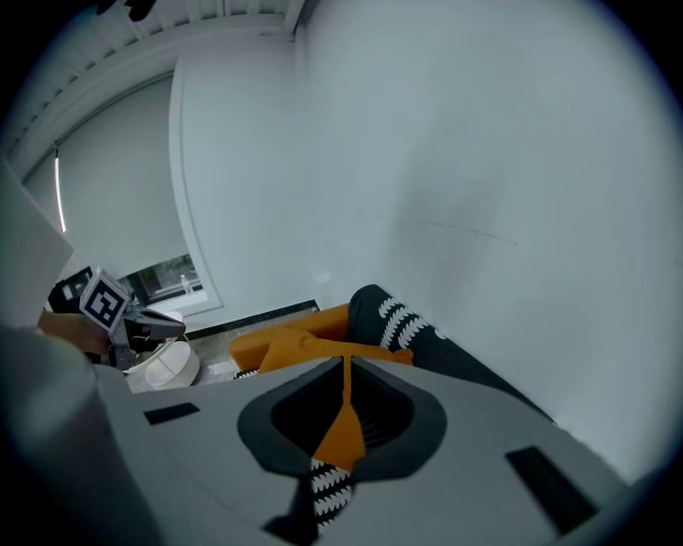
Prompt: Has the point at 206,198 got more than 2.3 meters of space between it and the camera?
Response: no

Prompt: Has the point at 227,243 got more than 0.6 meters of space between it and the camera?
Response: yes

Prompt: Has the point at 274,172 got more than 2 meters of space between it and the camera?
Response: no

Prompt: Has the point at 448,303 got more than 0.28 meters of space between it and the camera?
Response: yes

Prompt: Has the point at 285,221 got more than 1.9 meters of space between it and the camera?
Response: no

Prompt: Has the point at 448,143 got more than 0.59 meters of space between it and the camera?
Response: no

